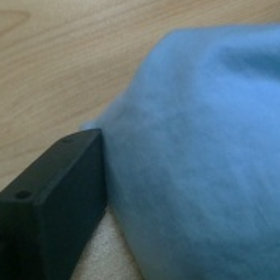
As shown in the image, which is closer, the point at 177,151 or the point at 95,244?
the point at 177,151

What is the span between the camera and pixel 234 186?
0.060m

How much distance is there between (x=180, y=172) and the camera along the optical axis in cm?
6.5

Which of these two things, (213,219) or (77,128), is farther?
(77,128)

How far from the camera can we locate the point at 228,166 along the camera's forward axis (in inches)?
2.39

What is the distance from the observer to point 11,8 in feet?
0.450

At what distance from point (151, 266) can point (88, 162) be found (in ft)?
0.088

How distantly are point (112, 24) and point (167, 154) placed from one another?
9.2 centimetres

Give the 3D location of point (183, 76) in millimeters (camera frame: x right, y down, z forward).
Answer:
(9, -13, 67)

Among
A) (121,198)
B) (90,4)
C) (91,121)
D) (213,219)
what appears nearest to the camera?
(213,219)

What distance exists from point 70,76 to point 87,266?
0.213ft

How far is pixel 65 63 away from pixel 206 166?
8.4 cm

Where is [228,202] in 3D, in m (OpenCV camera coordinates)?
(0.016, 0.011, 0.060)

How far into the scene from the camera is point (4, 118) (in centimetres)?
11.5

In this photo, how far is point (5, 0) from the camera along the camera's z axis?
0.138 metres

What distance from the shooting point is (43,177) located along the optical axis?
0.225 feet

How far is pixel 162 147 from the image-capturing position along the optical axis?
67 mm
